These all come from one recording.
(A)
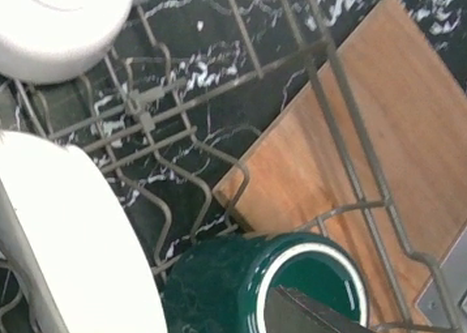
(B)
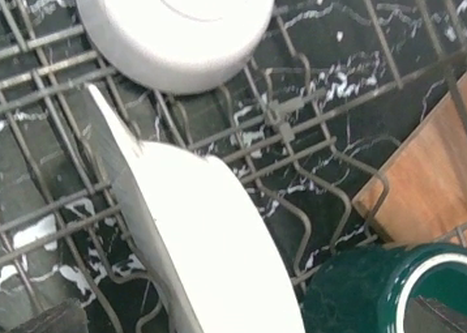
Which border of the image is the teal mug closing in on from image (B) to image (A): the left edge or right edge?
left edge
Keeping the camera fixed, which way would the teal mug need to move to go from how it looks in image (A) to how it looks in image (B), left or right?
right
